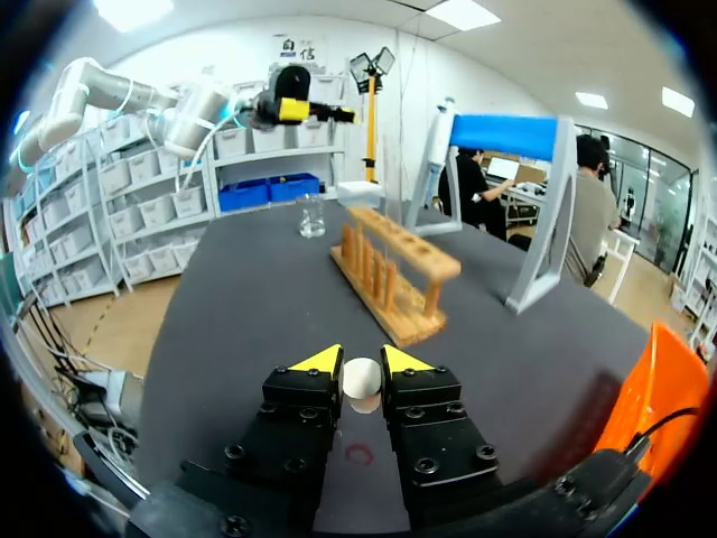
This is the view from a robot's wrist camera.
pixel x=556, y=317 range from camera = 25 cm
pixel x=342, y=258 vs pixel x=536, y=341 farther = Pixel x=342, y=258
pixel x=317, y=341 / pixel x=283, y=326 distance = 5 cm
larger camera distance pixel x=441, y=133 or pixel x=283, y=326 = Pixel x=441, y=133
